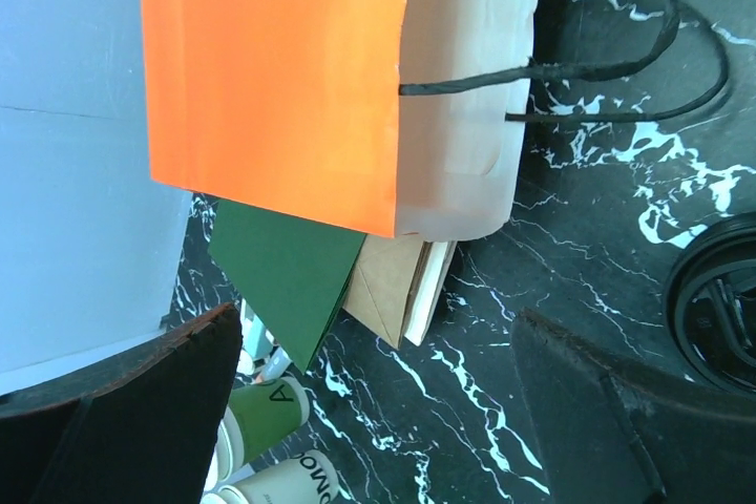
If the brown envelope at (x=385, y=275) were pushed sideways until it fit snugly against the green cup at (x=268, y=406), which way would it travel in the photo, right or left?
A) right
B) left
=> B)
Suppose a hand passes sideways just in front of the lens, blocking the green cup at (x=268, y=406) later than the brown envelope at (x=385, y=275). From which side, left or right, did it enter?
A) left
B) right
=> B)
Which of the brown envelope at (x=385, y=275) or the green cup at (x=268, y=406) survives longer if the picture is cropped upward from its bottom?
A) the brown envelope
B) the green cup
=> A)
